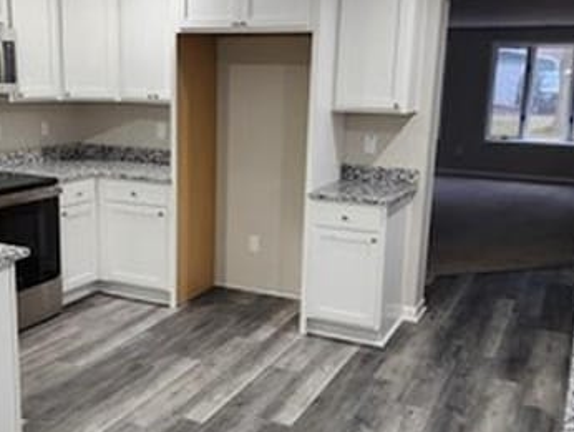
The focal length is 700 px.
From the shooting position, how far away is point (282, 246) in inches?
208

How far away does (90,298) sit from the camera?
5081 millimetres

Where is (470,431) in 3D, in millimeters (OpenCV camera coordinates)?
(881, 1041, 3474)

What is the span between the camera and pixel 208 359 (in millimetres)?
4132

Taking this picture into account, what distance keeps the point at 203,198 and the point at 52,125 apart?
1.33m

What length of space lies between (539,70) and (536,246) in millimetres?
5403

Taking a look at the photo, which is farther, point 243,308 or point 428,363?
point 243,308

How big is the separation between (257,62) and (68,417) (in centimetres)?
286

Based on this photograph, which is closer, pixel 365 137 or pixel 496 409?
pixel 496 409

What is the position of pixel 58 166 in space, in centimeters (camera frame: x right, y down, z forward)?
(-168, -36, 507)

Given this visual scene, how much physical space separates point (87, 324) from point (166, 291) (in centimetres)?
65

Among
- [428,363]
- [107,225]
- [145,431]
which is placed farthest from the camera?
[107,225]

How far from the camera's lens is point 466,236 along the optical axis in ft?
25.3

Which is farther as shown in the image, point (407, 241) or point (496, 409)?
point (407, 241)

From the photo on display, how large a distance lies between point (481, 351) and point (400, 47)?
1944 millimetres

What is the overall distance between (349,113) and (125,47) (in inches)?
66.4

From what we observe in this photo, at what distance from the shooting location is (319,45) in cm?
434

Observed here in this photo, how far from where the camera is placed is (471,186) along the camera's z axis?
11.2 m

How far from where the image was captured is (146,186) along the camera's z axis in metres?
4.88

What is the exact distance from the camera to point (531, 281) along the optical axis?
607 cm

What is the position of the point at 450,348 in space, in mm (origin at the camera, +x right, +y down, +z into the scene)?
(1020, 831, 4515)

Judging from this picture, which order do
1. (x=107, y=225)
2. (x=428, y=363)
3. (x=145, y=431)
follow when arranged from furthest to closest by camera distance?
(x=107, y=225) > (x=428, y=363) > (x=145, y=431)

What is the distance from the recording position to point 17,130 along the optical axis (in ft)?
16.5
